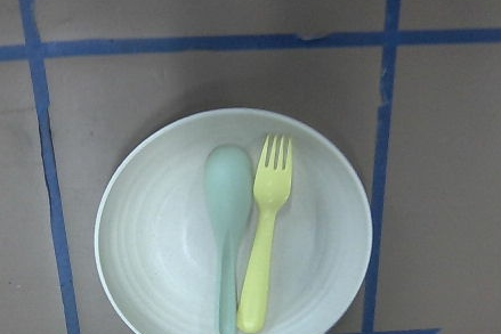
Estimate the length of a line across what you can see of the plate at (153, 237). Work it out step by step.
Physical span ≈ 19.9 cm
Edges: (95, 238), (371, 238)
Apparent span = 371 - 95 = 276 px
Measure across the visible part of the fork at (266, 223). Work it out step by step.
Physical span ≈ 15.6 cm
Edges: (253, 332), (278, 135)
Apparent span = √((278 - 253)² + (332 - 135)²) = 199 px
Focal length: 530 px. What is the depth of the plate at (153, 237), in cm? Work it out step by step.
Depth = focal length · physical span / apparent span = 530 · 19.9 / 276 = 38.2 cm
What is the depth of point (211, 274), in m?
0.424
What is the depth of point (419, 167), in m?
0.400
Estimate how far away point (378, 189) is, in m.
0.406
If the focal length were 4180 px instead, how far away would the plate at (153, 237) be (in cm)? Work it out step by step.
Depth = focal length · physical span / apparent span = 4180 · 19.9 / 276 = 301.4 cm
